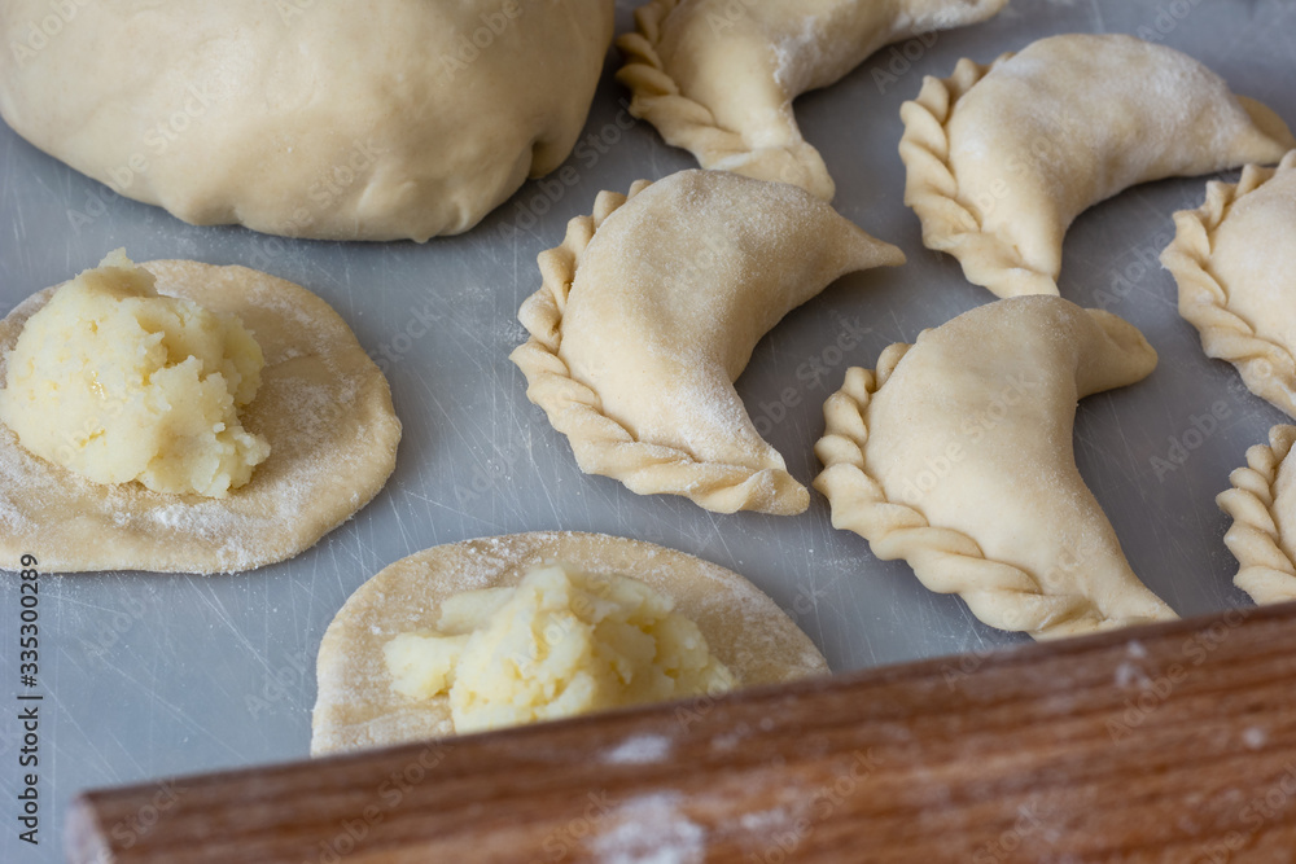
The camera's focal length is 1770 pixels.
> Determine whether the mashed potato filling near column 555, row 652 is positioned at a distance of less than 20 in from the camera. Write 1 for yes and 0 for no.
1
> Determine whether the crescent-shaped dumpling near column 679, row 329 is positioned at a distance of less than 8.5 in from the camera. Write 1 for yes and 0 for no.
0
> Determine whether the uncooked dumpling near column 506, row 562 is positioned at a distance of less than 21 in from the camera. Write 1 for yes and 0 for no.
1
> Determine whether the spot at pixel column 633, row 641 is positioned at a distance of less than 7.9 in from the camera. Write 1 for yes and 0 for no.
0
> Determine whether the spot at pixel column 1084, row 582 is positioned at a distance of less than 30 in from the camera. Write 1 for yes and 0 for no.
1
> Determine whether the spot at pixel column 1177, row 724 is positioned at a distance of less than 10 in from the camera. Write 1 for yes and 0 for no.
1
